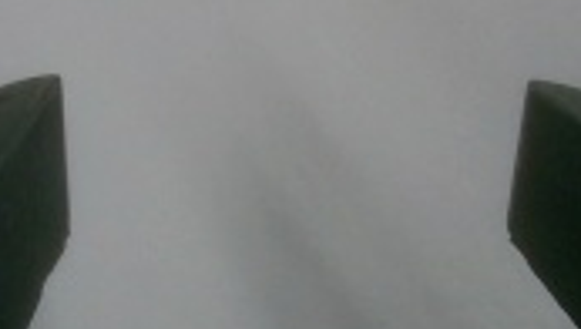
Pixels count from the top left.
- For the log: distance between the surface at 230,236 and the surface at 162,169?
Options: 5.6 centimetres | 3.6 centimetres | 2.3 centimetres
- 2.3 centimetres
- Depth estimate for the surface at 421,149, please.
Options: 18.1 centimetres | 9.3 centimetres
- 18.1 centimetres
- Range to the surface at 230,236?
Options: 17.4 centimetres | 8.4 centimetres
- 17.4 centimetres
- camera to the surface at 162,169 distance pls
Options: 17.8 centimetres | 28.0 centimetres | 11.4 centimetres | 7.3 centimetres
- 17.8 centimetres
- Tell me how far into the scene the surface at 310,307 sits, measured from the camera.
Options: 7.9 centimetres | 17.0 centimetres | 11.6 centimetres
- 17.0 centimetres
